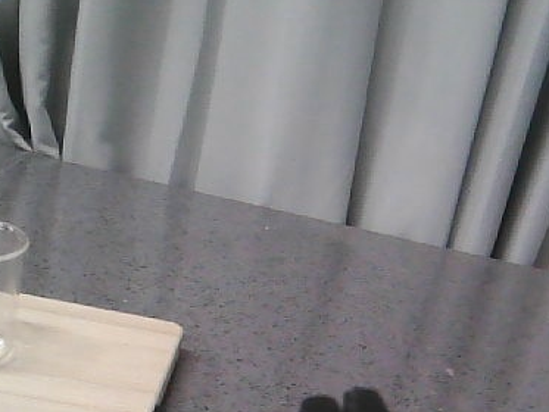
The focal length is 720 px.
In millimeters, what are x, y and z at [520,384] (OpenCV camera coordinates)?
(170, 124, 481)

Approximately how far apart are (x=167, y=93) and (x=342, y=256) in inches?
9.86

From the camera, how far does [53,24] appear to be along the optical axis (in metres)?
0.707

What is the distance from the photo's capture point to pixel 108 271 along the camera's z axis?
52.7 cm

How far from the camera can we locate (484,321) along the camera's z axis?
57.8 centimetres

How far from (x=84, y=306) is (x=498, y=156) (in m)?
0.456

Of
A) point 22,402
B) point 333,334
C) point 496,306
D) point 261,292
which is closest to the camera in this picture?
point 22,402

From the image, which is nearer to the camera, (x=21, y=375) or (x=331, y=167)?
(x=21, y=375)

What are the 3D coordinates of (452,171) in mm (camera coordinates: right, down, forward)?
(181, -36, 722)

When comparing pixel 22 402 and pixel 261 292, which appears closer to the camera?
pixel 22 402

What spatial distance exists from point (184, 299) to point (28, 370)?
0.159m

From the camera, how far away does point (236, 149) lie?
0.755 meters

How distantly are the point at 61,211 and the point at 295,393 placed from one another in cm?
29.6

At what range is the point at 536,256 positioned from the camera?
2.499 feet

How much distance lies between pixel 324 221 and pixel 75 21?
30.3cm

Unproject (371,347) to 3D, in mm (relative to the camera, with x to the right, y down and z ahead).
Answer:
(67, 99, 492)

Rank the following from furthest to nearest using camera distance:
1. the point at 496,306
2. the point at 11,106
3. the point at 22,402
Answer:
the point at 11,106 → the point at 496,306 → the point at 22,402

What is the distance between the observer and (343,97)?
28.09 inches

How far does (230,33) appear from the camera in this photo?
0.736 m

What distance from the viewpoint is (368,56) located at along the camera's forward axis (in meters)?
0.712

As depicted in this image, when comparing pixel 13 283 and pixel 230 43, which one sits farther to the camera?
pixel 230 43

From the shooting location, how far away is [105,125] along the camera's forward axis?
744mm

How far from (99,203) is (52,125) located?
136 millimetres
